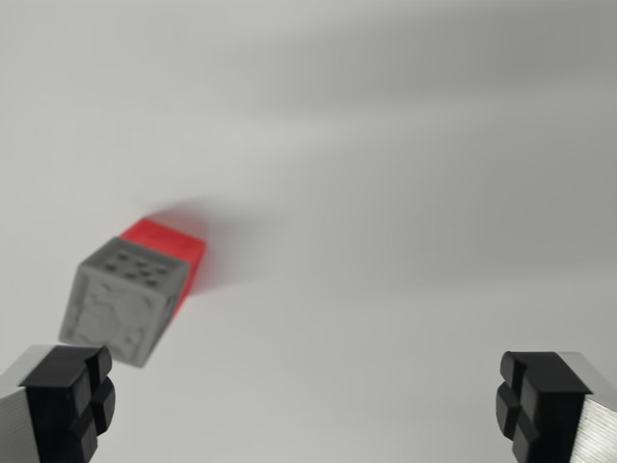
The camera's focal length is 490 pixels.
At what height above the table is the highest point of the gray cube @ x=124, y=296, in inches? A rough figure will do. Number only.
4
